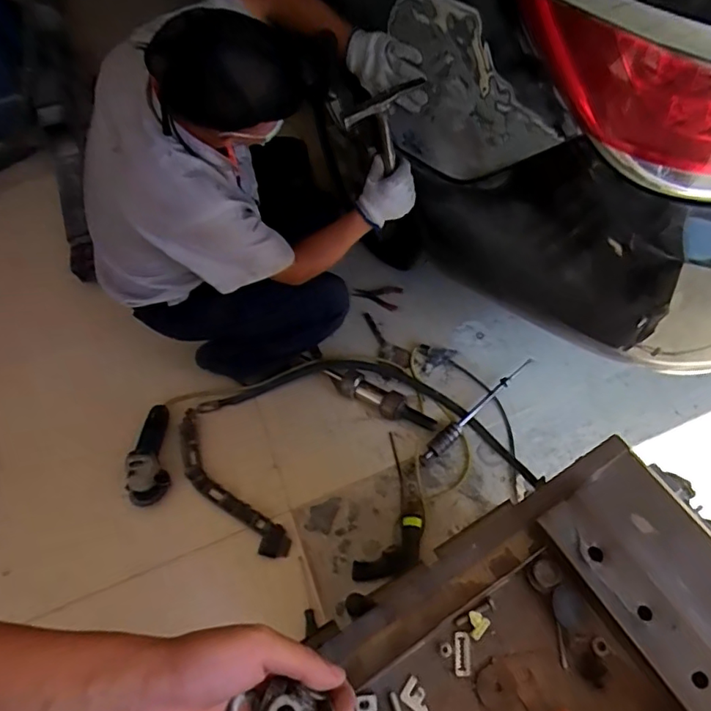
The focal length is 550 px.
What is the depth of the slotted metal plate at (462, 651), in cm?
41.5
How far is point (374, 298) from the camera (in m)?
1.698
